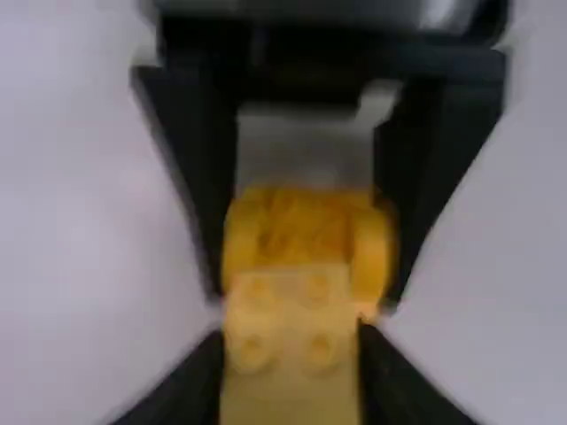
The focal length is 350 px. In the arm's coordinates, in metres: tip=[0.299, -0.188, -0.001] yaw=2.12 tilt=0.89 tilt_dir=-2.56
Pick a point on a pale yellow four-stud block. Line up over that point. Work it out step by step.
Pale yellow four-stud block: at (288, 341)
Spot straight below the gripper: (292, 341)
Gap right in the image: about -0.001 m
Gap up in the image: about 0.000 m
Image right, in the arm's axes = (cos(yaw), sin(yaw)) = (cos(2.12), sin(2.12)) = (-0.522, 0.853)
Image up, in the arm's axes = (-sin(yaw), cos(yaw)) = (-0.853, -0.522)
Move = gap right * image right + gap up * image up = -0.001 * (-0.522, 0.853) + 0.000 * (-0.853, -0.522) = (0.001, -0.001) m
New position = tip + move = (0.299, -0.188) + (0.001, -0.001) = (0.300, -0.189) m
Distance to move = sqrt(0.001^2 + (-0.001)^2) = 0.001 m
Lined up to begin with (within 0.02 m)? 0.001 < 0.02, so yes
